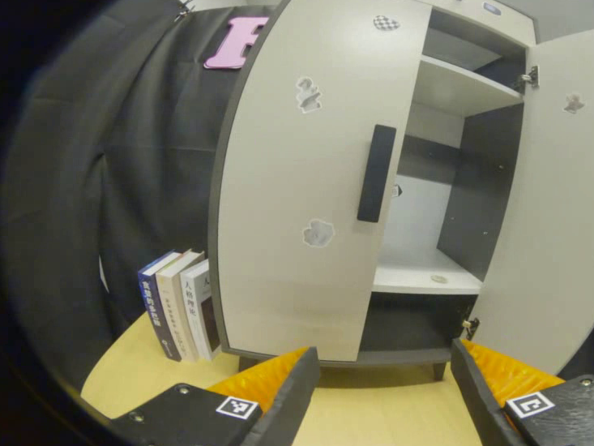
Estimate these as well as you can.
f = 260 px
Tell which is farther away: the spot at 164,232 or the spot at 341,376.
spot at 164,232
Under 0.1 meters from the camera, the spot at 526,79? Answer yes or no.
no
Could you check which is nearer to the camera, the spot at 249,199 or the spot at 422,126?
spot at 249,199
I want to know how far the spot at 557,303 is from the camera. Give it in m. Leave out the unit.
0.212
